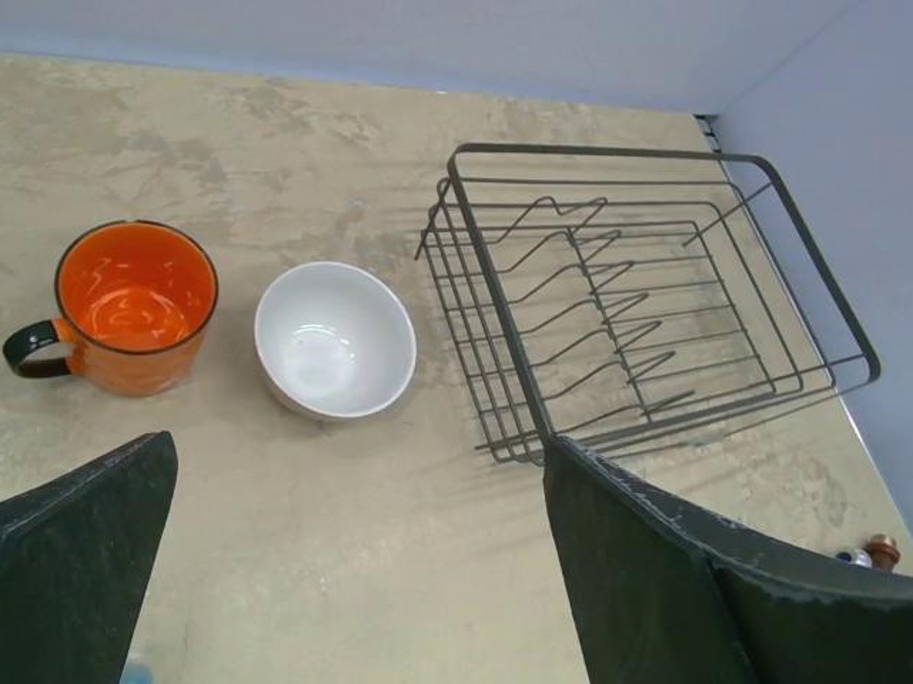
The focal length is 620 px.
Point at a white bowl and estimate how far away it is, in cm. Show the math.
Location: (335, 342)
Endpoints: (335, 262), (335, 418)
Size in the image = 418 − 262 = 156 px
Real size ≈ 11.1 cm
Distance = focal length × real size / size in the image = 620 × 11.1 / 156 = 44.1 cm
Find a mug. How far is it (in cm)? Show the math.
Location: (137, 284)
Endpoints: (83, 376), (180, 231)
Size in the image = √((180 − 83)² + (376 − 231)²) = 174 px
Real size ≈ 10.8 cm
Distance = focal length × real size / size in the image = 620 × 10.8 / 174 = 38.5 cm
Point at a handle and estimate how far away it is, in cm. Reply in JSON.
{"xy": [37, 335], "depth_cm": 33.0}
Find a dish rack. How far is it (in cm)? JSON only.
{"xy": [625, 295], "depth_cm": 63.7}
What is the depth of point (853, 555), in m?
0.610
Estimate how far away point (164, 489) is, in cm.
14.1
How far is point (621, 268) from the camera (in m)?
0.649
